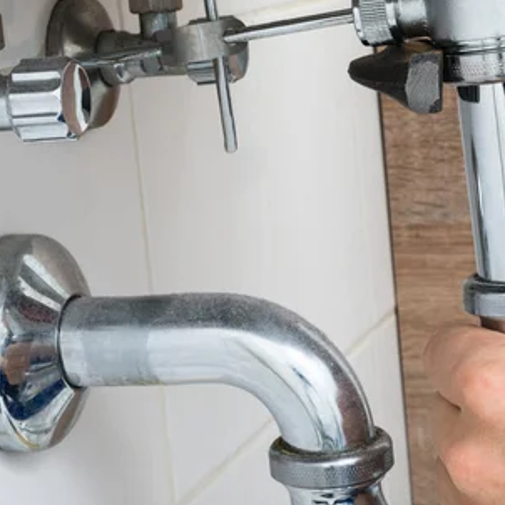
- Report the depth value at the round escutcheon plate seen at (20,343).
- 74.0 cm
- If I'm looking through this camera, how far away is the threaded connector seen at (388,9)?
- 69.2 cm
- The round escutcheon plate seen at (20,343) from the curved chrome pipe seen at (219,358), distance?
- 7.2 cm
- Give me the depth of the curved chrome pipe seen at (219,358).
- 72.5 cm
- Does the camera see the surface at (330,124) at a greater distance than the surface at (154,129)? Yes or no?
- yes
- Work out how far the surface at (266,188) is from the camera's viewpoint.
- 100.7 cm
